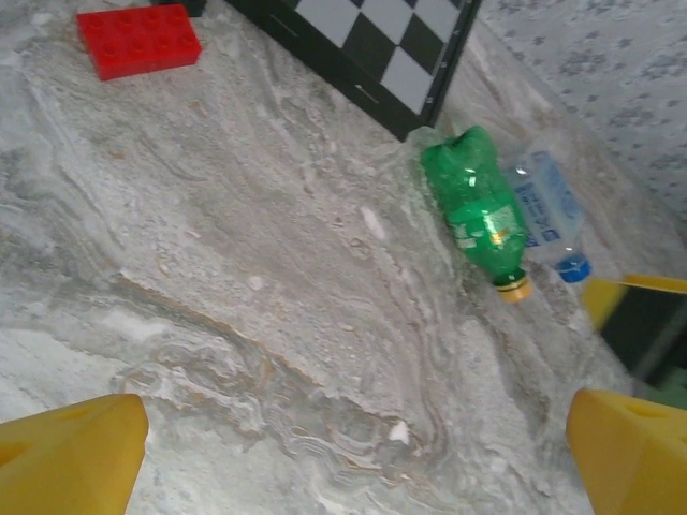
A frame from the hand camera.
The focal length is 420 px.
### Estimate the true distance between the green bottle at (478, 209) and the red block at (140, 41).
approx. 0.273 meters

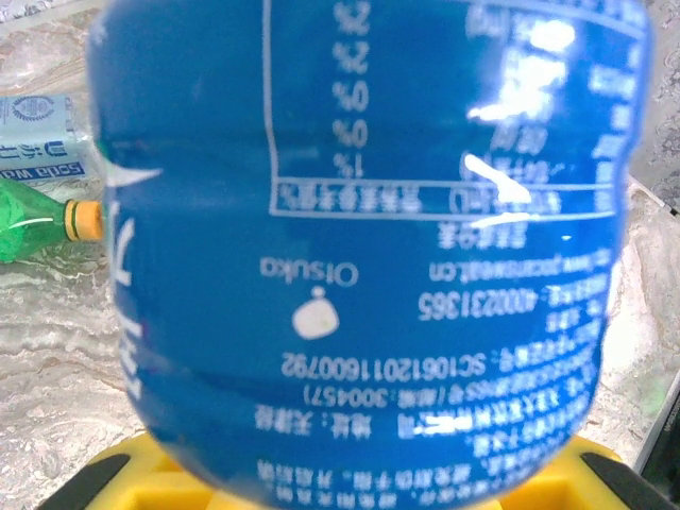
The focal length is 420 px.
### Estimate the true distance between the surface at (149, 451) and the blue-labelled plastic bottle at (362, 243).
approx. 0.047 meters

